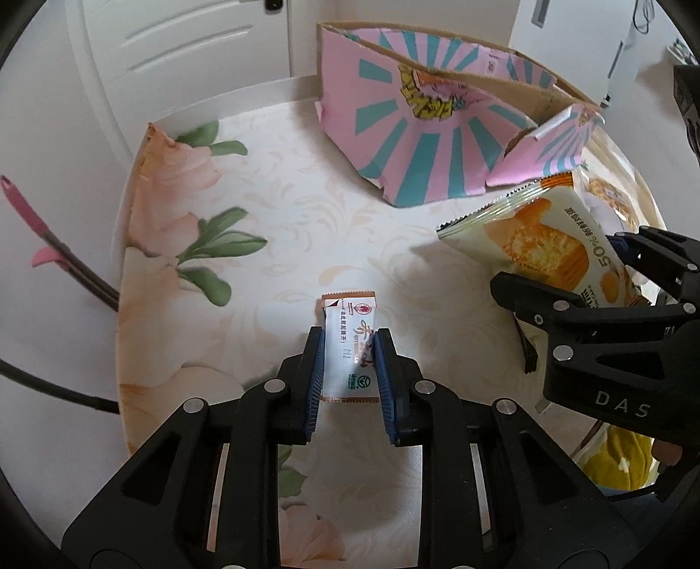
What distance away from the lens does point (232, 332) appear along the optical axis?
0.14 meters

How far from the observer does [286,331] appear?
5.45 inches

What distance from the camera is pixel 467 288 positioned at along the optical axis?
0.516ft

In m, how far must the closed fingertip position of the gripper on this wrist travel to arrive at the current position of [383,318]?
0.02

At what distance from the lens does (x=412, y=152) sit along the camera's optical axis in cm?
14.2

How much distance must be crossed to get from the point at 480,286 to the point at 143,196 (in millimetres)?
250

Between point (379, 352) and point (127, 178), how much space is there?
205 mm

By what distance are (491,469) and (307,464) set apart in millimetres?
89

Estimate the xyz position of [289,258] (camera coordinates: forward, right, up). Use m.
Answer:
(0.162, -0.037, 0.005)

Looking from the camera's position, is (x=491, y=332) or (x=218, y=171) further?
(x=218, y=171)

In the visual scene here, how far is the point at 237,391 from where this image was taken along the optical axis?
0.392ft

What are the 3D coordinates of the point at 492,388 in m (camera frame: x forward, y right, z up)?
(0.125, 0.080, -0.068)

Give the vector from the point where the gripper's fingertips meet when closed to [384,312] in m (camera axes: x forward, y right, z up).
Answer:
(0.017, 0.019, 0.010)

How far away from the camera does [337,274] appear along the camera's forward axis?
0.16 metres

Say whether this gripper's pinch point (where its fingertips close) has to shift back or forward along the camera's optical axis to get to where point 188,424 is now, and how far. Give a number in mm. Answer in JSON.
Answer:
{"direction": "back", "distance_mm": 75}

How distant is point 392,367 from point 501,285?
0.07 meters

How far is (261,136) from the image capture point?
0.23 meters

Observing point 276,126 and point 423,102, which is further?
point 276,126

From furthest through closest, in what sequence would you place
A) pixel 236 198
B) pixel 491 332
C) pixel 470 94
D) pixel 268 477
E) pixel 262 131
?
pixel 262 131
pixel 236 198
pixel 491 332
pixel 470 94
pixel 268 477

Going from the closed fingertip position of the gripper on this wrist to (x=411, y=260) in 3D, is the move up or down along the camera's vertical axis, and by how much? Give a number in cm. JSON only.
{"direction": "up", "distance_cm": 3.9}

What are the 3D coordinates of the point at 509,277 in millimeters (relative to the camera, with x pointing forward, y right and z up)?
(115, 77, -5)

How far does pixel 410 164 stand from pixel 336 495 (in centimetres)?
18.5

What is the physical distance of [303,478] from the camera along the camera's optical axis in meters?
0.10

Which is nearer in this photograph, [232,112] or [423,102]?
[423,102]

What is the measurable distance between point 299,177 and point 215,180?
0.07m

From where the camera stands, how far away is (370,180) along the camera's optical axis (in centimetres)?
19.2

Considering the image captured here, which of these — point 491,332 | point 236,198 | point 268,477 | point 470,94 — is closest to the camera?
point 268,477
